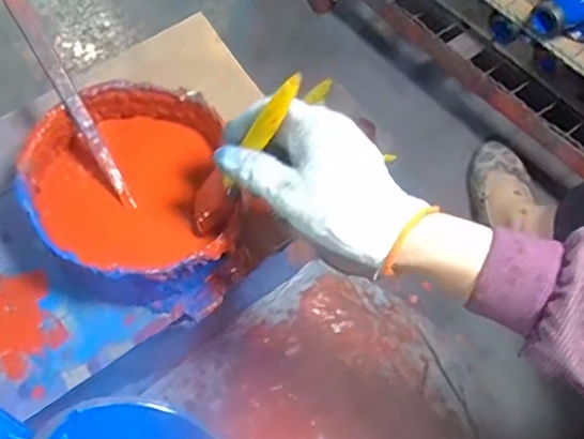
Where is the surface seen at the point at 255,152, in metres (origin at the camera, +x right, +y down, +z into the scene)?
(-0.024, -0.043, 0.386)

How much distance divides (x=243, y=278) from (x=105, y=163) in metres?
0.315

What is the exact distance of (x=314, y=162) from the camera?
0.365m

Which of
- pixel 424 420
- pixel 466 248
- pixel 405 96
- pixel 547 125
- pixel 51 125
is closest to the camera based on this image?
pixel 466 248

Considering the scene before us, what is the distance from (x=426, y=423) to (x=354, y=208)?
1.358 ft

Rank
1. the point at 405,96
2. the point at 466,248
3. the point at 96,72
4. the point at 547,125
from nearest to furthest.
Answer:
the point at 466,248 < the point at 96,72 < the point at 547,125 < the point at 405,96

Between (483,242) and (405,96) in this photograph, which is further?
(405,96)

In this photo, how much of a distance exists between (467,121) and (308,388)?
18.97 inches

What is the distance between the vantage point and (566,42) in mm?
722

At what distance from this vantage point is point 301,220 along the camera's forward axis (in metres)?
0.366

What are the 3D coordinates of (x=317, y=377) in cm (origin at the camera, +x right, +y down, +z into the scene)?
(3.0, 18.9, 71.9)

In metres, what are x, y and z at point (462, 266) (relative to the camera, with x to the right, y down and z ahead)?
(0.098, 0.027, 0.343)

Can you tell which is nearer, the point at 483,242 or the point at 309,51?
the point at 483,242

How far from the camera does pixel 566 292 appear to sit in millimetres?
311

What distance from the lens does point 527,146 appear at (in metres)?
0.849

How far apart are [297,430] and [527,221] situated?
366mm

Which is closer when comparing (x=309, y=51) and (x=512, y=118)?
(x=512, y=118)

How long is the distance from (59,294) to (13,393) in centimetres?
8.6

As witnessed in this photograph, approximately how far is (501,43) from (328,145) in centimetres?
57.5

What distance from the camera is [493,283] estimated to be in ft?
1.110

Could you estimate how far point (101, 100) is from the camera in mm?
483

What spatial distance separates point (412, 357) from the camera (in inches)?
28.46

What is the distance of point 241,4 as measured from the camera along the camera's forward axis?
100.3 centimetres
